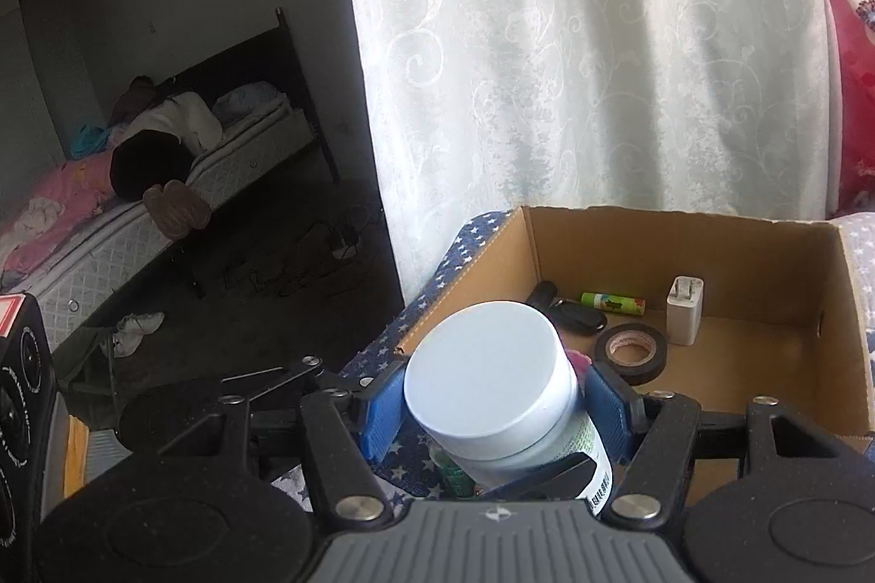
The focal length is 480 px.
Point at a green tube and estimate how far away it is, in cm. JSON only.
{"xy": [612, 301], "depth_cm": 45.3}
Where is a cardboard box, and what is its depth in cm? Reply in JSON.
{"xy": [846, 332], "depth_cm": 25.7}
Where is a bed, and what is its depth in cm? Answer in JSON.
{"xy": [130, 245], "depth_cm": 136.9}
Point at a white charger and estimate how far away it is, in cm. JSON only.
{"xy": [684, 301], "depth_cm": 38.3}
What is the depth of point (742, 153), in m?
1.026
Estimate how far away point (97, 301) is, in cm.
124.6
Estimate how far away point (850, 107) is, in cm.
101.5
